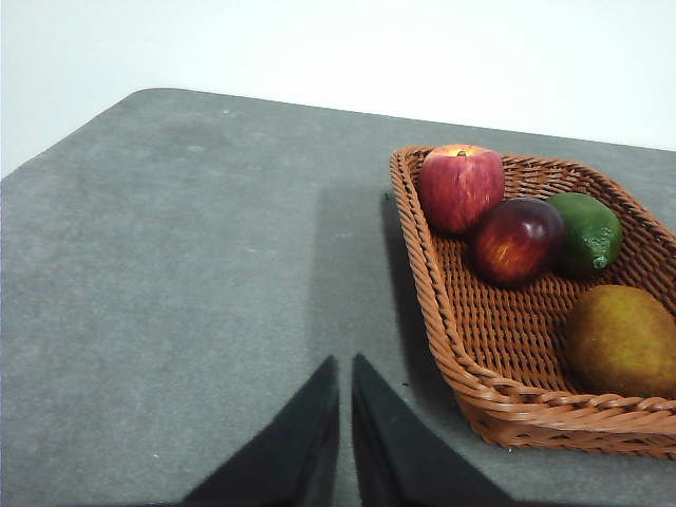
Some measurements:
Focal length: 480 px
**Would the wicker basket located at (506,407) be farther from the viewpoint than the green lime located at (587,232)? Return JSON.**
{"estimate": false}

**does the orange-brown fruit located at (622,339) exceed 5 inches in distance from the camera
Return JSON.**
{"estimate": true}

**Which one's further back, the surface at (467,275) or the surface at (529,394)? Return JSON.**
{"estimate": "surface at (467,275)"}

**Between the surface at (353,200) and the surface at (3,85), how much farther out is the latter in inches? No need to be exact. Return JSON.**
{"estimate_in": 8}

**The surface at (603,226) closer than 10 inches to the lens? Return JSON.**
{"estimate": false}

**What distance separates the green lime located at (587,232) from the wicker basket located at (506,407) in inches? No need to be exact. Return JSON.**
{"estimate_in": 8}

